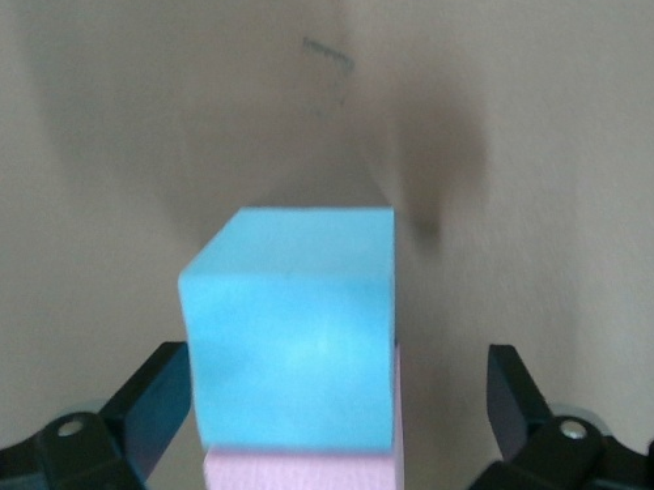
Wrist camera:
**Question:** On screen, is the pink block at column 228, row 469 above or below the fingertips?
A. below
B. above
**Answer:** A

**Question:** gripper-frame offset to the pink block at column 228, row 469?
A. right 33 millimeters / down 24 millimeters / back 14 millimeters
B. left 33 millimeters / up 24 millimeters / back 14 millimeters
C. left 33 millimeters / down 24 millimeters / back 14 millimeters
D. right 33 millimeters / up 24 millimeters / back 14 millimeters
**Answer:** C

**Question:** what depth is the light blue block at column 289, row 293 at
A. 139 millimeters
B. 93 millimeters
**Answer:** A

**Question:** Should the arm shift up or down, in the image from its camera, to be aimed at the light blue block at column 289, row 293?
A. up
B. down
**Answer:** A

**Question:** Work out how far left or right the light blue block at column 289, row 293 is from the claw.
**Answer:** left 12 millimeters

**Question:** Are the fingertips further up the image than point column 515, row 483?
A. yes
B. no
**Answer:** A

